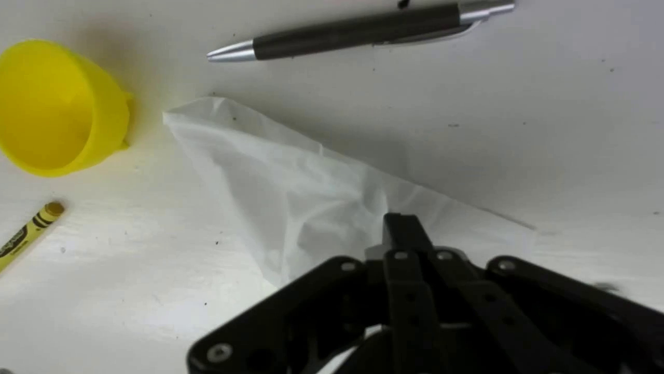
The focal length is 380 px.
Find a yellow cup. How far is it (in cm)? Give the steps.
Position in the image: (110, 110)
Edges: (66, 48), (66, 174)
Size in the image = 174 - 48 = 126 px
Actual size: about 5.5 cm
Distance = focal length * actual size / size in the image = 380 * 5.5 / 126 = 16.6 cm
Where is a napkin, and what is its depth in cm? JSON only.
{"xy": [306, 182], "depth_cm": 18.1}
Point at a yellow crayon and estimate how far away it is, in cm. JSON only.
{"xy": [25, 235], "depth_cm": 21.3}
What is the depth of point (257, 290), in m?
0.201
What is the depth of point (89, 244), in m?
0.215
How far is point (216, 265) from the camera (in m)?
0.203
